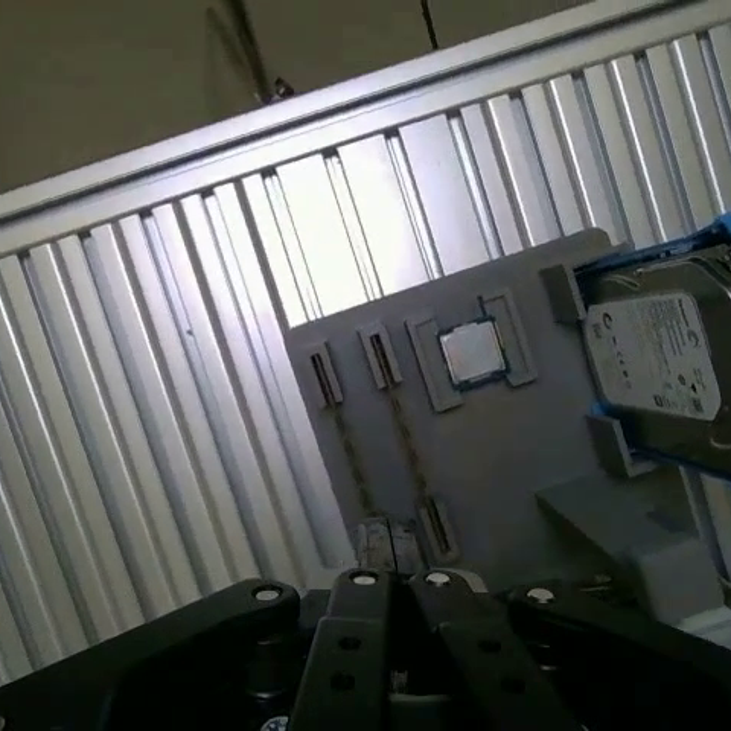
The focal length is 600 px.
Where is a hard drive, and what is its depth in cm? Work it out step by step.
Pixel: (696, 349)
Endpoints: (681, 241), (721, 475)
Apparent size = √((721 − 681)² + (475 − 241)²) = 237 px
Physical size ≈ 10.6 cm
Distance = focal length × physical size ÷ apparent size = 600 × 10.6 ÷ 237 = 26.8 cm
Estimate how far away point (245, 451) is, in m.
0.376
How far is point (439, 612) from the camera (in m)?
0.108
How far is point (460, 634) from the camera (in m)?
0.096
